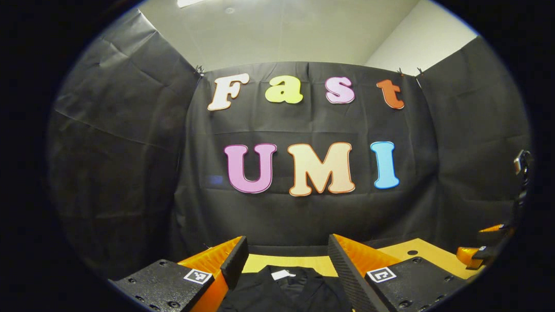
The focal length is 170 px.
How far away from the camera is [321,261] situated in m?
0.524

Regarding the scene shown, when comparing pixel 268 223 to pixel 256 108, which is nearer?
pixel 268 223

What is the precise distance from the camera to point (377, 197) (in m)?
0.698

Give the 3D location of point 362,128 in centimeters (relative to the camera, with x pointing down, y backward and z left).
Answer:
(-17.1, -78.0, -45.5)

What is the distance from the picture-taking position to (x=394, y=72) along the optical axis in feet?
2.601

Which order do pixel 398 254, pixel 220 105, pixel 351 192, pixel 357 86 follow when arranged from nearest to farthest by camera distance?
1. pixel 398 254
2. pixel 351 192
3. pixel 357 86
4. pixel 220 105

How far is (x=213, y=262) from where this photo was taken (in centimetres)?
8.3

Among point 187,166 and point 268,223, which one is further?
point 187,166

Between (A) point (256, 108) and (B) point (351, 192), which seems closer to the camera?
(B) point (351, 192)

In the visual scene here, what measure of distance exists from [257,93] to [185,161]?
674 mm

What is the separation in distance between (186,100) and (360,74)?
3.914 ft

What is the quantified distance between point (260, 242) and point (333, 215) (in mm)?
426

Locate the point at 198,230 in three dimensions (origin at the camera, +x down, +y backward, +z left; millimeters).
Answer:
(534, -855, 519)

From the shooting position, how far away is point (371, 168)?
73.2 cm

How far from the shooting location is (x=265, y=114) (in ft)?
2.986

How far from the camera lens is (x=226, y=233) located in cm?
82.1

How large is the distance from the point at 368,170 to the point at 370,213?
0.865 ft

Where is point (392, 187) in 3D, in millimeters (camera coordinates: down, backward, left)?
(188, -687, -601)

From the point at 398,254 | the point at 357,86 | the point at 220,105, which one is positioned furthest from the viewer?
the point at 220,105

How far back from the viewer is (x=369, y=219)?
690 millimetres

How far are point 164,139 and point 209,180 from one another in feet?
1.285

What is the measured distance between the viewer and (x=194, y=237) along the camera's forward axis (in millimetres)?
819

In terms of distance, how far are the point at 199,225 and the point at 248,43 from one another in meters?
2.527
